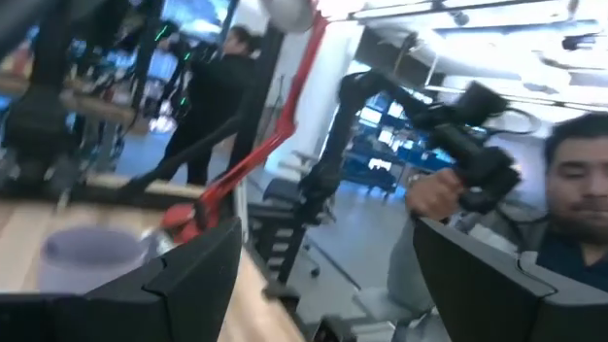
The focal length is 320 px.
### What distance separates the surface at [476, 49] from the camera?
Maybe 4.03 meters.

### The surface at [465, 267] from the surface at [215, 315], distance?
Best guess: 0.07 meters.

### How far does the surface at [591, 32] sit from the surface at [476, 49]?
It comes to 1.28 meters.

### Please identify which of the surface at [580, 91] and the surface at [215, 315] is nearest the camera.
The surface at [215, 315], it seems.

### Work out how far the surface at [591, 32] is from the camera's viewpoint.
About 2.86 meters from the camera.

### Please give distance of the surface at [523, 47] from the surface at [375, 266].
Best guess: 3.05 meters.

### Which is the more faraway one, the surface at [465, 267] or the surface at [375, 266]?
That would be the surface at [375, 266].

